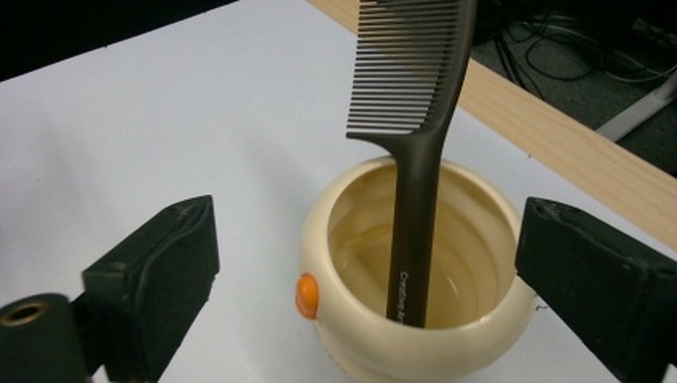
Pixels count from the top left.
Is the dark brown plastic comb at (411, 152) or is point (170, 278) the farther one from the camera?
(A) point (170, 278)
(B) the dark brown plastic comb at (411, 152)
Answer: (B) the dark brown plastic comb at (411, 152)
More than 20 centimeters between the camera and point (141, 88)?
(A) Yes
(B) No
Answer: (A) Yes
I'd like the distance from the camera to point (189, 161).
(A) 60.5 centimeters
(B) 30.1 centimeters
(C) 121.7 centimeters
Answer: (B) 30.1 centimeters
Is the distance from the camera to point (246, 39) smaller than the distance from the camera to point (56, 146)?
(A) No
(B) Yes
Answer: (A) No
